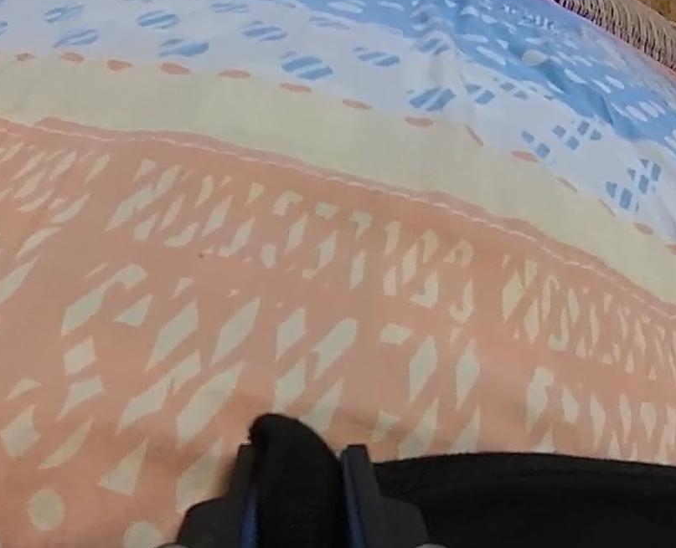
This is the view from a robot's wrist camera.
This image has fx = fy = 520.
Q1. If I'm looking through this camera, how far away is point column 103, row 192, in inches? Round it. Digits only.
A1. 7

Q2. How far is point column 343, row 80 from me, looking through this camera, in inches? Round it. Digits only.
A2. 11

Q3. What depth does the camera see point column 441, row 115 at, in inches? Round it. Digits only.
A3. 11

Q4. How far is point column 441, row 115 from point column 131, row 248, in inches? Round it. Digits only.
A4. 7

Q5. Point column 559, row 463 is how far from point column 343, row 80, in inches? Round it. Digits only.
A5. 9

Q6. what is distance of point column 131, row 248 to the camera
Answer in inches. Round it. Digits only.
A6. 6

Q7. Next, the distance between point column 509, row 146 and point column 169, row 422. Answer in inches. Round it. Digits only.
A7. 9

